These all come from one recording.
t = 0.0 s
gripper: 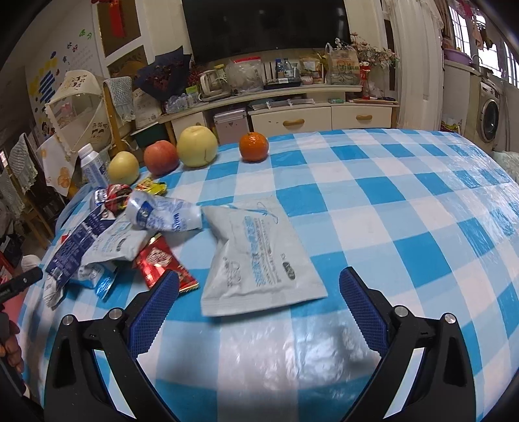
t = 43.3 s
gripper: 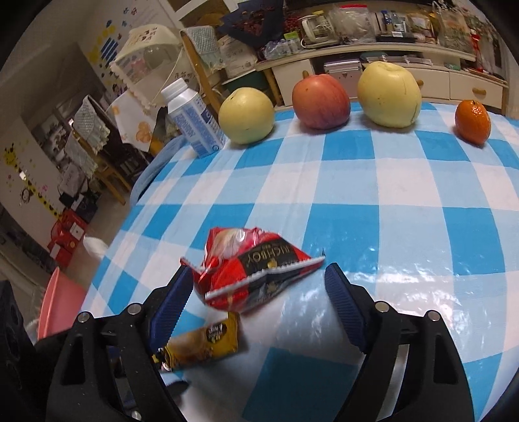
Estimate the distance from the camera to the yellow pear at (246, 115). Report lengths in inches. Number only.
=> 9.2
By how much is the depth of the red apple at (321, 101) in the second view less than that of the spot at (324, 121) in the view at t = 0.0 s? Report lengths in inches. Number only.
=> 41.5
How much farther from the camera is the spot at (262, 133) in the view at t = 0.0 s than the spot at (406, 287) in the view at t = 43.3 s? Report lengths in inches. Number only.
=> 46.8
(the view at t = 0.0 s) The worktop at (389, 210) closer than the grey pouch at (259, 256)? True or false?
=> False
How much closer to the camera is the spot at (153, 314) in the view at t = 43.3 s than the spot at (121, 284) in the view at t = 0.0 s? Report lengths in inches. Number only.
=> 4.6
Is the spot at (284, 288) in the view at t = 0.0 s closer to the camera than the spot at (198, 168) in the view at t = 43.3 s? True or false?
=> True
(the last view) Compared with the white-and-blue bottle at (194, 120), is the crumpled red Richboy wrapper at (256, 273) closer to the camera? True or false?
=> True
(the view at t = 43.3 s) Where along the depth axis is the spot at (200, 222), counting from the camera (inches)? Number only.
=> 8.2
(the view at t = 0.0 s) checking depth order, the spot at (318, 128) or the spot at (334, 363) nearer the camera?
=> spot at (334, 363)
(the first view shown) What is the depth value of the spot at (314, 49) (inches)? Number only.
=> 44.1
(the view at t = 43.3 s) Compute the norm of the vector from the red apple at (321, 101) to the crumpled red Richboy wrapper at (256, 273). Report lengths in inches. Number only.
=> 7.6
